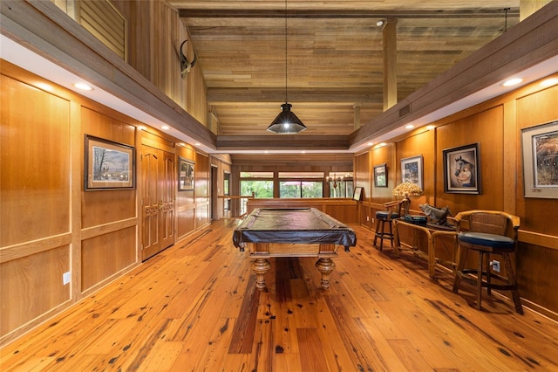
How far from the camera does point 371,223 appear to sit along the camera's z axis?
20.3 ft

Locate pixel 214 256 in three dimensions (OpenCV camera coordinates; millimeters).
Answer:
(-1224, 1322, 4148)

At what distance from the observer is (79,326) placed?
6.94 feet

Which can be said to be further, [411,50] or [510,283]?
[411,50]

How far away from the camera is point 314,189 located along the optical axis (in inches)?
445

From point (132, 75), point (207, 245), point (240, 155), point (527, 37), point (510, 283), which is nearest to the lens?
point (527, 37)

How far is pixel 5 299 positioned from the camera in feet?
6.15

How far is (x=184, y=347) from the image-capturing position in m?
1.82

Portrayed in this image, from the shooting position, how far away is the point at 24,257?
200 centimetres

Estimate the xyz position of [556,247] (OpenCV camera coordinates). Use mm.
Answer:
(2689, 595, 2133)

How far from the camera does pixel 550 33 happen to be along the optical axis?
1789 millimetres

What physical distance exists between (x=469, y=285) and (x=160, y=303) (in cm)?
389

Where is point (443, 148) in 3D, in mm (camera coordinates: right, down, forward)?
(2674, -617, 3584)

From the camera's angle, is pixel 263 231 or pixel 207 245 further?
pixel 207 245

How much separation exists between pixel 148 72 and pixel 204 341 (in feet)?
13.3

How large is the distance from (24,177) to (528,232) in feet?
16.6

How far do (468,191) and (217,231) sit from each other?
18.5 feet

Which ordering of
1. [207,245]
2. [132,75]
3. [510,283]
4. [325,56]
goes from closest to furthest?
1. [510,283]
2. [132,75]
3. [207,245]
4. [325,56]

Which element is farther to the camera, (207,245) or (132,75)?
(207,245)

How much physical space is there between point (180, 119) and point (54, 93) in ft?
6.83

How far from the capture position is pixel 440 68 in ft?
20.2

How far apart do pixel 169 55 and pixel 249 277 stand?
4564 mm

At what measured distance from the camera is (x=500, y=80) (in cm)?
225
